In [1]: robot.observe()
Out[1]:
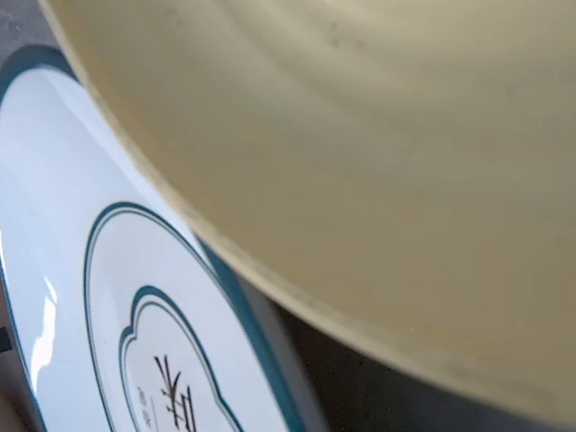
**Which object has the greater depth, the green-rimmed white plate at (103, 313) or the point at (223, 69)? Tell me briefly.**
The green-rimmed white plate at (103, 313), I'd say.

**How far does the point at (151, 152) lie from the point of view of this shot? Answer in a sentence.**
The depth is 78 millimeters.

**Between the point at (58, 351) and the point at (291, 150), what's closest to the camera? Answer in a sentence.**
The point at (291, 150) is nearer the lens.

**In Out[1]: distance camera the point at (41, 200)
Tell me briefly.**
Roughly 185 millimeters.

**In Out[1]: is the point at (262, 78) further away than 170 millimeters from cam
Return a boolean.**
False

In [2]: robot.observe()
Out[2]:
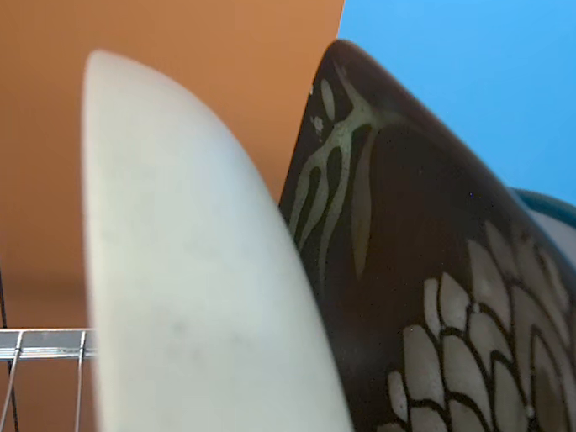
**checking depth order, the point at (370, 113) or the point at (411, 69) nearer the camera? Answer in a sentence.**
The point at (370, 113) is closer.

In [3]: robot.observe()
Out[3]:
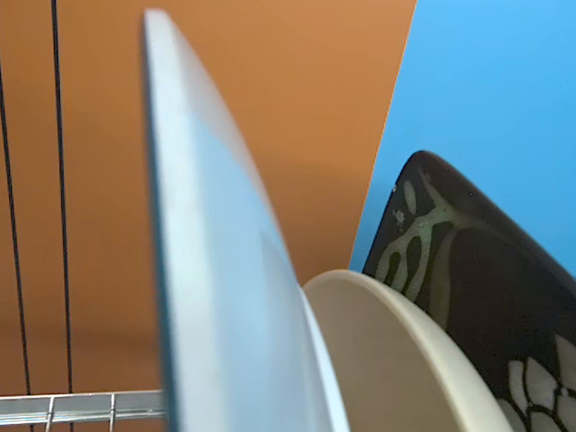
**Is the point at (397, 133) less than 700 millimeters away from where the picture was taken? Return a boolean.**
True

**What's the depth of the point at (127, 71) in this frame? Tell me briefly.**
Close to 368 millimeters.

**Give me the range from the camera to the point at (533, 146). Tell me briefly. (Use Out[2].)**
Looks like 351 millimeters.

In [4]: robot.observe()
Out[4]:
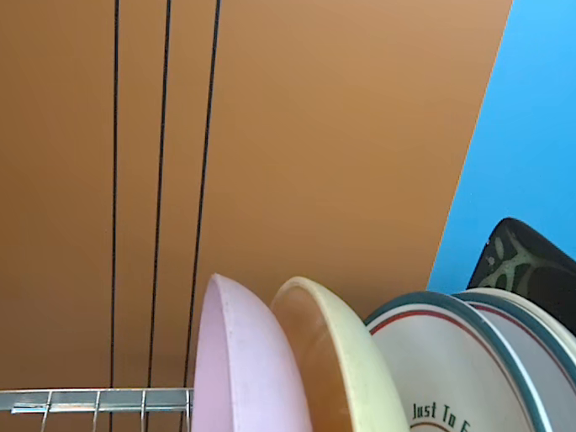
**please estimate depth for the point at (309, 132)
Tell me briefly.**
Around 451 millimeters.

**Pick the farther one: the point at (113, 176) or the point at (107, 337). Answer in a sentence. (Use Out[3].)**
I'd go with the point at (107, 337).

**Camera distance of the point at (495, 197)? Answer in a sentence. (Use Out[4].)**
It's about 442 millimeters away.

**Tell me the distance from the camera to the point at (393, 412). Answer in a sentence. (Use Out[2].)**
It's roughly 133 millimeters from the lens.

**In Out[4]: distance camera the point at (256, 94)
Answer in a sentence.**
I'd estimate 448 millimeters.

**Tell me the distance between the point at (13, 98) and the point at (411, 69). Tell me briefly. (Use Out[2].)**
About 240 millimeters apart.

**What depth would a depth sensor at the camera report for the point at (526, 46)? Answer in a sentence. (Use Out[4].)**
Its depth is about 401 millimeters.

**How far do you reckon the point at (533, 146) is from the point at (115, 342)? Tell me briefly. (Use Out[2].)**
About 337 millimeters, straight-line.

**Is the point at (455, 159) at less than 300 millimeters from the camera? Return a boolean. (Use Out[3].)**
False

